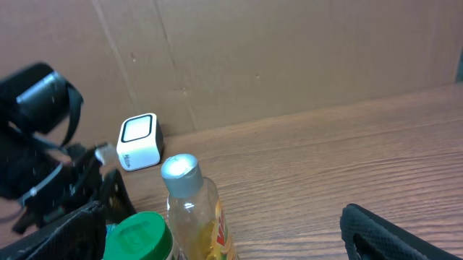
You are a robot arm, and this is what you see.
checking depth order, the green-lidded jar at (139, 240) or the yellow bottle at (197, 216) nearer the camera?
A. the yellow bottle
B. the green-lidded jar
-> A
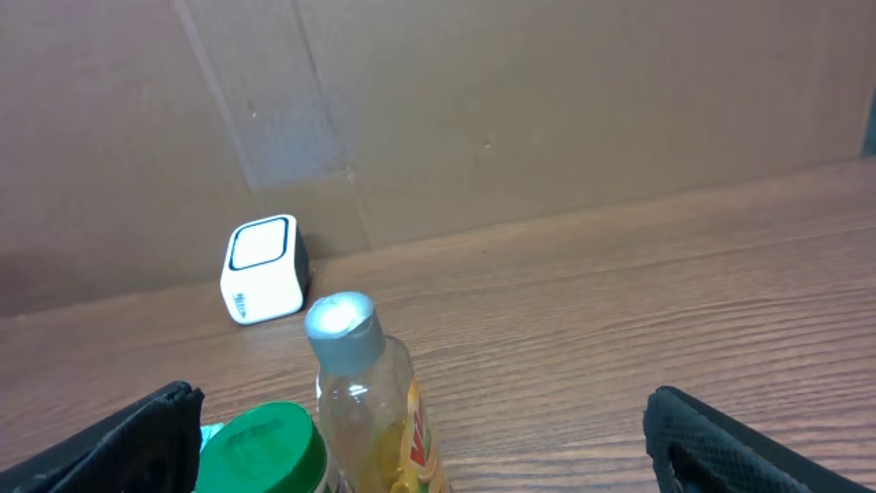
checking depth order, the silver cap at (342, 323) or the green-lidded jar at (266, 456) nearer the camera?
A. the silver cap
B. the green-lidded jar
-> A
